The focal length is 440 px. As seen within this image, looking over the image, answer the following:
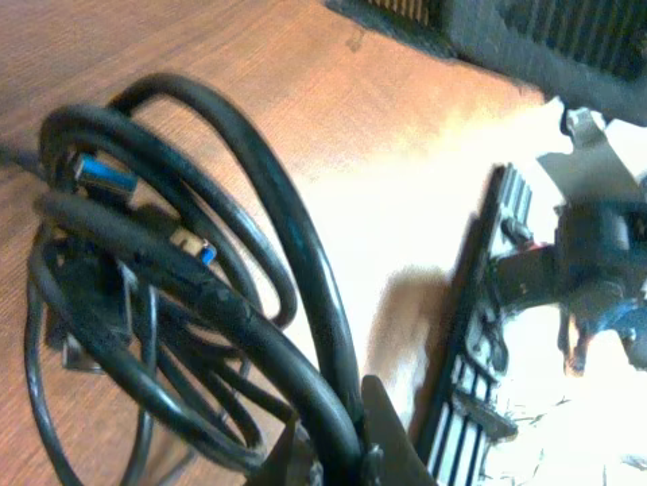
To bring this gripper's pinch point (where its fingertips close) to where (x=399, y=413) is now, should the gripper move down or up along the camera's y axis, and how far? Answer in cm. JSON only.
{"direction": "down", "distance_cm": 10.5}

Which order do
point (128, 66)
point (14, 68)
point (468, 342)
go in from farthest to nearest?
point (468, 342) > point (128, 66) > point (14, 68)

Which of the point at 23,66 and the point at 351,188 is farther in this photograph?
the point at 351,188

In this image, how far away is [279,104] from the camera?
0.381 m

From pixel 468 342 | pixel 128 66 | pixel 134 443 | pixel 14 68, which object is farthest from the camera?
pixel 468 342

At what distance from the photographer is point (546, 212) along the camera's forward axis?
1.878ft

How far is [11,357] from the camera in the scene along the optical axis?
0.227 m

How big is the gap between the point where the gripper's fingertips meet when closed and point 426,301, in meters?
0.330

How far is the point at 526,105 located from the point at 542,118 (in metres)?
0.051

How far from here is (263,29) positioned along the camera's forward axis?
0.398 metres

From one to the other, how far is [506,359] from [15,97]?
432 millimetres

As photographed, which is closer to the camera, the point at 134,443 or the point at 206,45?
the point at 134,443

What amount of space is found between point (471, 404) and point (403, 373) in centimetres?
6.8

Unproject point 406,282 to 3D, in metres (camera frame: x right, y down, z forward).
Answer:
(0.077, 0.037, 0.403)

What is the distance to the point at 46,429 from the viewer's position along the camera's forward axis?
0.207m

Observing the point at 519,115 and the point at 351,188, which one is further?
the point at 519,115

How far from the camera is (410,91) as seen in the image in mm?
504

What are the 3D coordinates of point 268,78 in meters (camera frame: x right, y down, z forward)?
(-0.047, -0.142, 0.383)

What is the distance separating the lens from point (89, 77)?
0.966ft

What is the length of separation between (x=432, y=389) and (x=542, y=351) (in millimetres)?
163

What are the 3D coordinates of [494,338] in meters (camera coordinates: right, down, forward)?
(0.165, 0.092, 0.412)

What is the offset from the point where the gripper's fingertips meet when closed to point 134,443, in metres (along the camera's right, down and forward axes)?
(-0.108, 0.075, 0.148)

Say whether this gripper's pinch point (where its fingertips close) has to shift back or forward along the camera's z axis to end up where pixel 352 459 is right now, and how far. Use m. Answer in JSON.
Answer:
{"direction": "back", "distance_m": 0.030}

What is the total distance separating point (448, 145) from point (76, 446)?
45.4 cm

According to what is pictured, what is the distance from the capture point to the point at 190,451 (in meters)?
0.257

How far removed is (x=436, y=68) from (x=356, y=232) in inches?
11.70

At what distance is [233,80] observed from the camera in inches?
14.17
